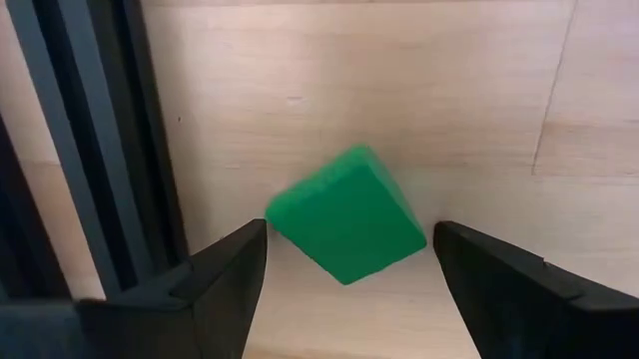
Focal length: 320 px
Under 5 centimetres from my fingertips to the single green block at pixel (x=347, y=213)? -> yes
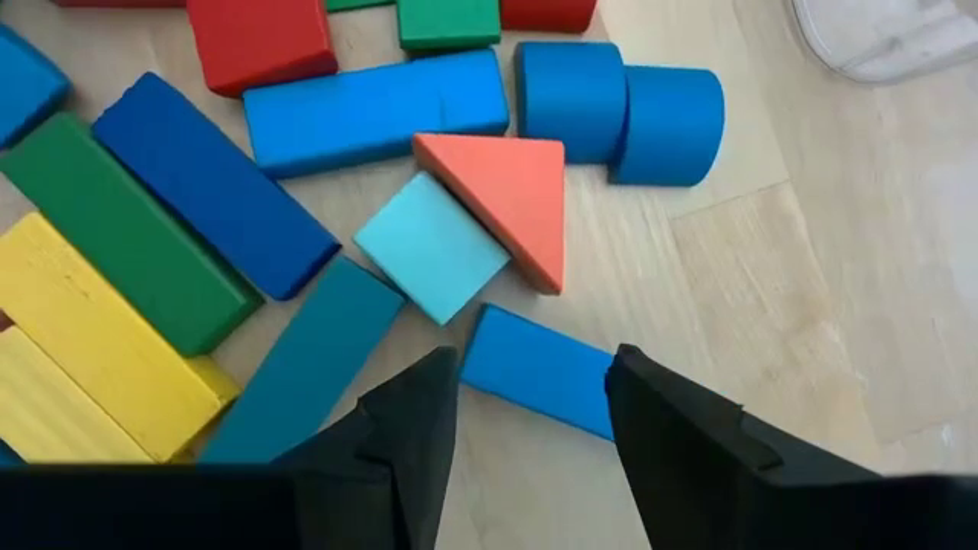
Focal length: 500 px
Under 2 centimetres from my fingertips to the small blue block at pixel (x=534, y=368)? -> no
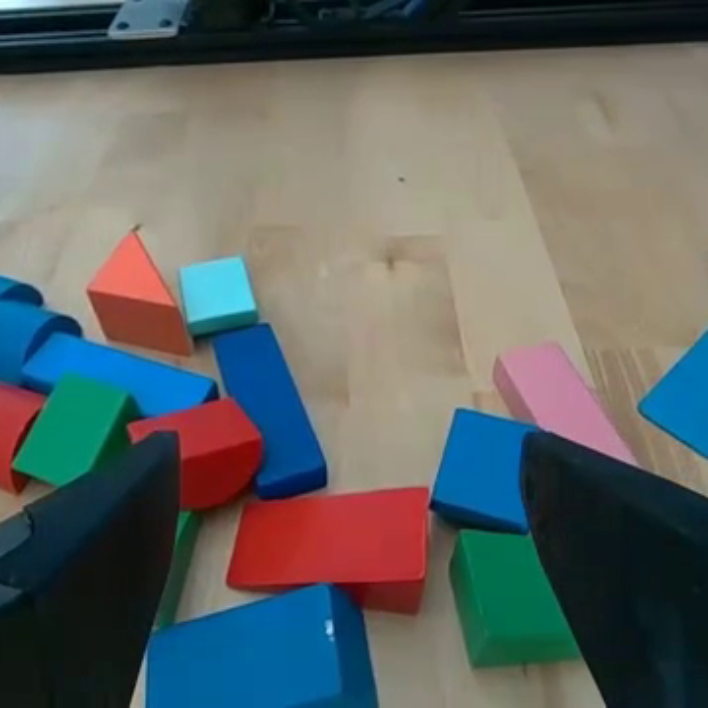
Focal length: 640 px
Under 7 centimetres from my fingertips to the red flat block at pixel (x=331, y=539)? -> no
